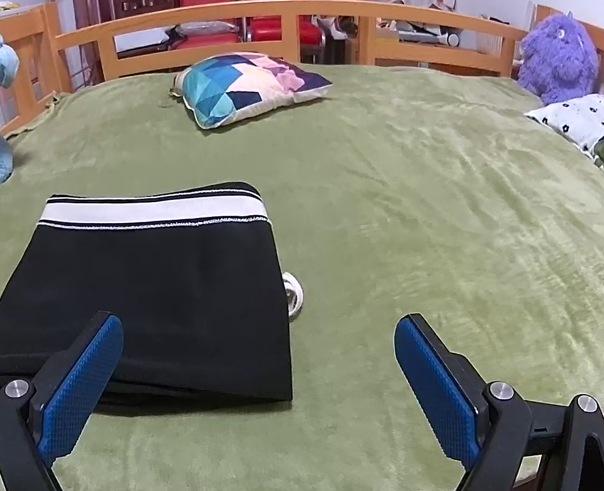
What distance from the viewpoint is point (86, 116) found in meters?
0.837

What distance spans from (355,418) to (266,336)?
10.9 cm

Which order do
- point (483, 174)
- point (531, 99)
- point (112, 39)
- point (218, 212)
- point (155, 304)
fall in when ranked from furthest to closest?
point (531, 99)
point (112, 39)
point (483, 174)
point (218, 212)
point (155, 304)

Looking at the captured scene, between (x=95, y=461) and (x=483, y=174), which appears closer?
(x=95, y=461)

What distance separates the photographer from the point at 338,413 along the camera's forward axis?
0.279 meters

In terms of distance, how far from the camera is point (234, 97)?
0.706 meters

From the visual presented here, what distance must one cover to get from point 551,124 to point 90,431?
128.1 centimetres

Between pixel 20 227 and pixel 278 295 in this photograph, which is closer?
pixel 278 295

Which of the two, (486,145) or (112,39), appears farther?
(112,39)

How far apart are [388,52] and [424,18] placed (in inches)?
7.94

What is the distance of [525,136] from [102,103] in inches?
49.28

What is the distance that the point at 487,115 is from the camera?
34.08 inches

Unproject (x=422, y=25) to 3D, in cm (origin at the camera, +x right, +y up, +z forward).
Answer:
(83.0, 139.2, 185.3)

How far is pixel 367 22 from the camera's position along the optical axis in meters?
1.030

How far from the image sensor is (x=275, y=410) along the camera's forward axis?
0.918 feet

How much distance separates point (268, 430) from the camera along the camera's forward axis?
265mm

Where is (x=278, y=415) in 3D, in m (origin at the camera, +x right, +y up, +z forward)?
(-0.017, -0.147, 0.276)

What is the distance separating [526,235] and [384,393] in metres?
0.351

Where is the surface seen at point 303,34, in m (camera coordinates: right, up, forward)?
(0.036, 1.192, 1.729)

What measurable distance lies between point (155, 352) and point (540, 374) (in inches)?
15.15

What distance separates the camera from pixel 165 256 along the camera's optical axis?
1.143ft

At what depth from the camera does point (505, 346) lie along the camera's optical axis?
32.4cm

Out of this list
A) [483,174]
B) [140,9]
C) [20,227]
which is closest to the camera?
[20,227]
